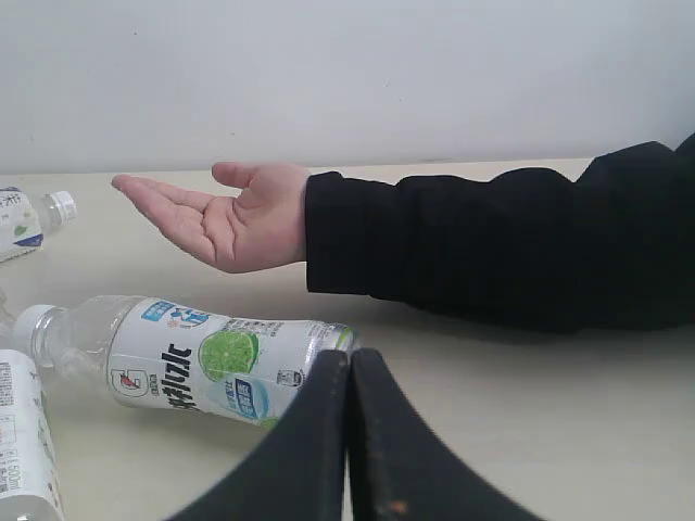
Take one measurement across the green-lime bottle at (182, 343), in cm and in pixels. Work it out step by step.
True size ≈ 5.9 cm
Endpoints: (174, 408), (188, 307)
Size in the image = sqrt((188 - 174)^2 + (408 - 307)^2) = 102 px
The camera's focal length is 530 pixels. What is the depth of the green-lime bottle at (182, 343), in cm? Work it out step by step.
Depth = focal length * true size / size in the image = 530 * 5.9 / 102 = 30.7 cm
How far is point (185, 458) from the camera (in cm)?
32.2
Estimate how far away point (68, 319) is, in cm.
34.0
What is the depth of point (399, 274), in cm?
35.3
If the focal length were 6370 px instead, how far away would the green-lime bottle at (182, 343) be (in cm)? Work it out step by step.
Depth = focal length * true size / size in the image = 6370 * 5.9 / 102 = 368.5 cm
